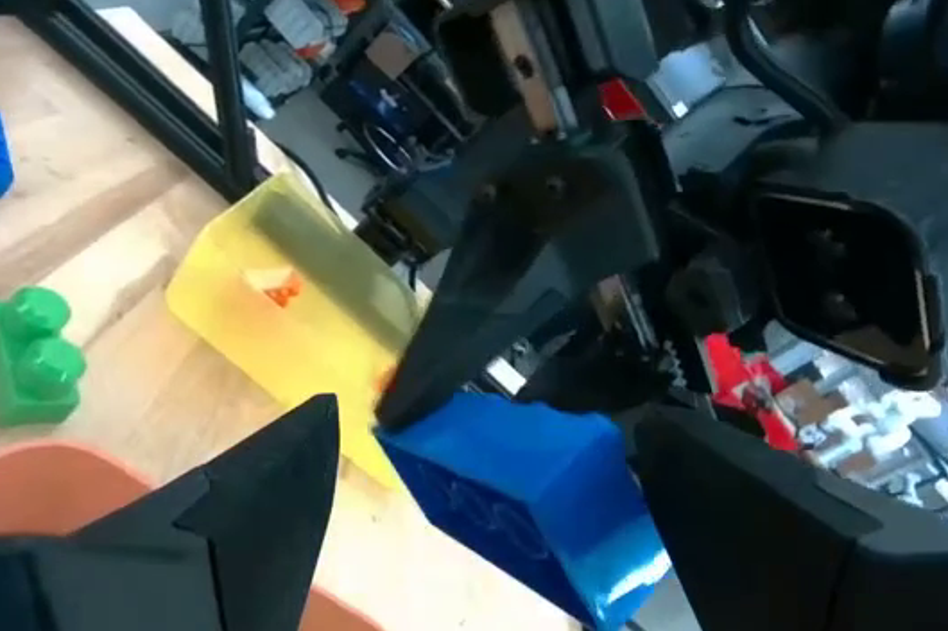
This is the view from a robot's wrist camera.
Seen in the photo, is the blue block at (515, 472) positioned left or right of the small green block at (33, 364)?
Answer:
right
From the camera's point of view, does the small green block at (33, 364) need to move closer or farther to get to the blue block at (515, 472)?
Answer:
closer
